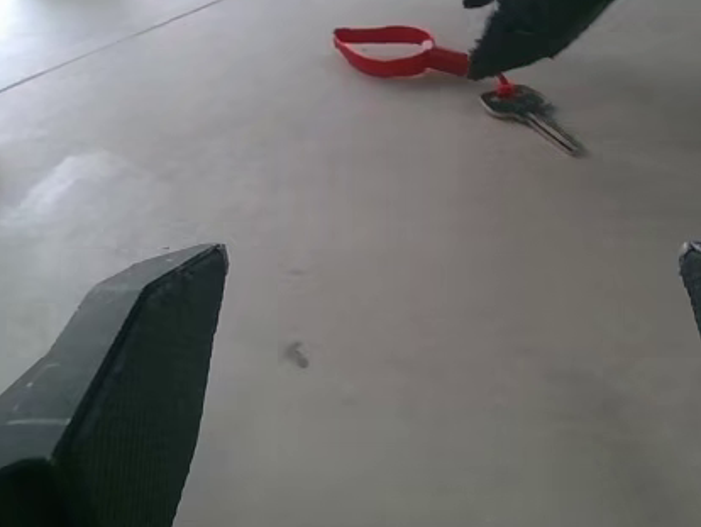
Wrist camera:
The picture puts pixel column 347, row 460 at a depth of 13.1 centimeters.
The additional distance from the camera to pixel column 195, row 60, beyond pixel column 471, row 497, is 19.8 centimeters.
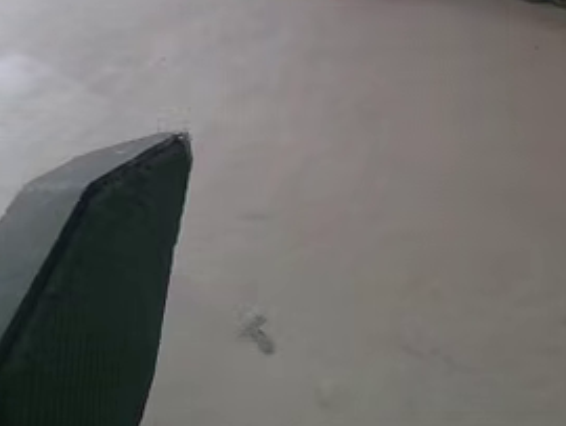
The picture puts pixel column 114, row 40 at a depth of 24.3 centimeters.
